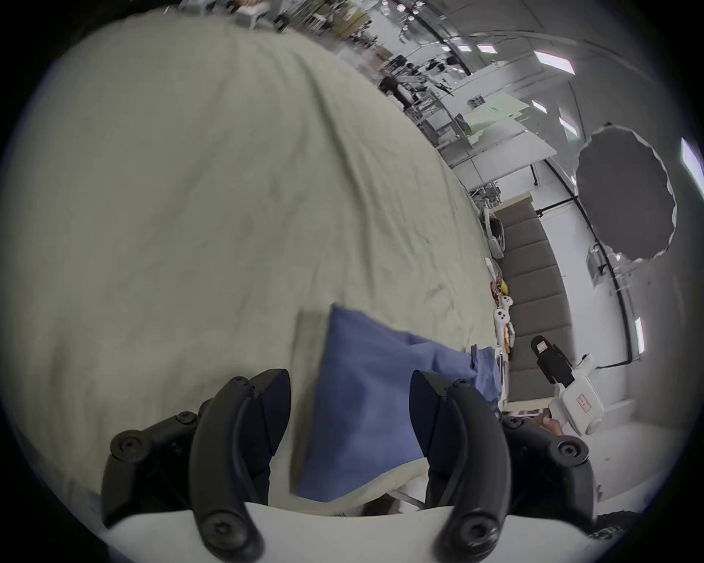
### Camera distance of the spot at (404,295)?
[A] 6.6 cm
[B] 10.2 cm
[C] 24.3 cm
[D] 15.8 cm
C

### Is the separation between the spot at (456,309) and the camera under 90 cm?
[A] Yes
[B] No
A

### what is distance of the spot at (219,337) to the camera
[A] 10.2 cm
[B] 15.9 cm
A

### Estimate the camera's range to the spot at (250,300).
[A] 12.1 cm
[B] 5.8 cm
A

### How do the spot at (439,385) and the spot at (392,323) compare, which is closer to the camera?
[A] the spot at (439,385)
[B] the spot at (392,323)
A

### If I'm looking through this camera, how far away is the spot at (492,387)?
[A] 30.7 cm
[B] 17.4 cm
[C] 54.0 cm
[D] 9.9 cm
A

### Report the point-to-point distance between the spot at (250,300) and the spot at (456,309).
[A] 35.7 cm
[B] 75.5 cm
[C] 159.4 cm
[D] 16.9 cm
A

